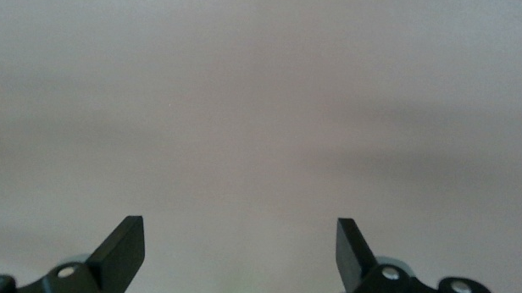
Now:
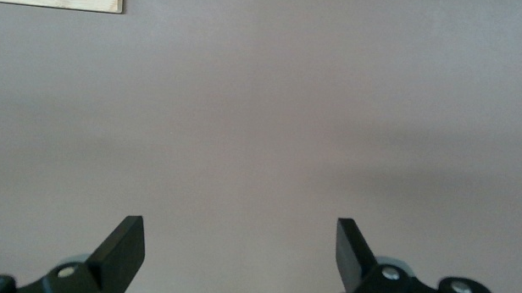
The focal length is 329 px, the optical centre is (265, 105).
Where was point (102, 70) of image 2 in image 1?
[95, 38]
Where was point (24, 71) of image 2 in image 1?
[12, 39]
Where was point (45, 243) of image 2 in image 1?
[44, 216]
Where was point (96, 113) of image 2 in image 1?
[90, 83]
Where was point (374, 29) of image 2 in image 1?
out of view
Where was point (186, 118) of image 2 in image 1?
[185, 89]
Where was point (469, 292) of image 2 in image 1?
on the gripper
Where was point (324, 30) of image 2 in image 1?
out of view
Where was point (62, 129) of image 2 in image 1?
[55, 100]
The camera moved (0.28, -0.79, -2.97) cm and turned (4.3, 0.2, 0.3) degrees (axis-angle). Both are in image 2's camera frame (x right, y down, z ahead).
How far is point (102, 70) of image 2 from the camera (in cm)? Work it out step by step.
Match in image 1: (95, 38)
Lens distortion: small
Corrected for the turn = (95, 38) rotated by (-4.3, -0.2, -0.3) degrees = (95, 64)
Disparity in x = 95 - 102 = -7 px, too small to triangulate
Depth ≈ 58.2 cm
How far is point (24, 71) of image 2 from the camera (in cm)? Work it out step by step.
Match in image 1: (12, 39)
Lens distortion: small
Corrected for the turn = (12, 39) rotated by (-4.3, -0.2, -0.3) degrees = (13, 66)
Disparity in x = 13 - 24 = -11 px
Pixels from centre = 13 - 265 = -252 px
Depth = (focal length × move right - pixels from centre × move ahead) / disparity = (329 × 0.28 - (-252) × (-2.97)) / (-11) = (92.12 - 748.44) / (-11) = -656.32 / (-11) = 59.7 cm
